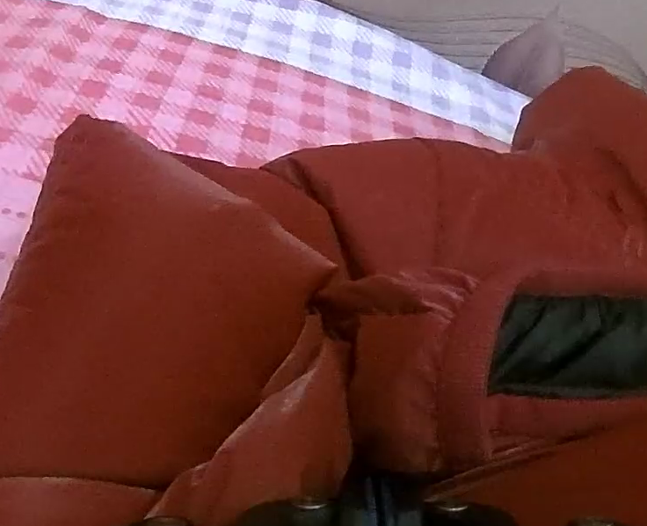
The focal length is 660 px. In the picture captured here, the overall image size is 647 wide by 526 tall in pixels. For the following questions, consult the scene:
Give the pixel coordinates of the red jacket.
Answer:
[152,301]

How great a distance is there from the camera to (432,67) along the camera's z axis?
419mm

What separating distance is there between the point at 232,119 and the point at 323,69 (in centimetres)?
9.7

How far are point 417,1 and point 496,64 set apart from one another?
0.237 ft

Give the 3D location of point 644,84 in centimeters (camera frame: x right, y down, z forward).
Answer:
(22.3, -13.1, 41.2)

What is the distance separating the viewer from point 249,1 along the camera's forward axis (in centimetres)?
40.8

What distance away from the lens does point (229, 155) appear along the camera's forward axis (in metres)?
0.28

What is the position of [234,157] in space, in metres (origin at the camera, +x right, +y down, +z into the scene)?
(-0.039, -0.046, 0.281)

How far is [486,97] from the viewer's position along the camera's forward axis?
41.9cm

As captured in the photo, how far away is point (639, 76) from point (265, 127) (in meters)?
0.27

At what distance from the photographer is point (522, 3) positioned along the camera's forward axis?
39.0 centimetres

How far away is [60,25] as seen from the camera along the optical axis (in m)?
0.32

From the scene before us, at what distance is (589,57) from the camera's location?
0.41m

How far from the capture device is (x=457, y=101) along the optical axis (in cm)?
40.4
